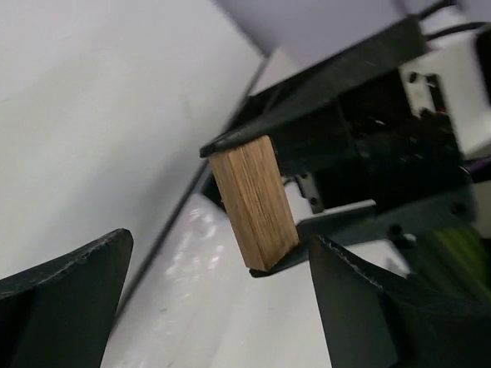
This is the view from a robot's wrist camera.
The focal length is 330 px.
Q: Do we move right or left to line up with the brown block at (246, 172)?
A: Right for the brown block at (246, 172).
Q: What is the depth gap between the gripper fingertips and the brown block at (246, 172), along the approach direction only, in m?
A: 0.026 m forward.
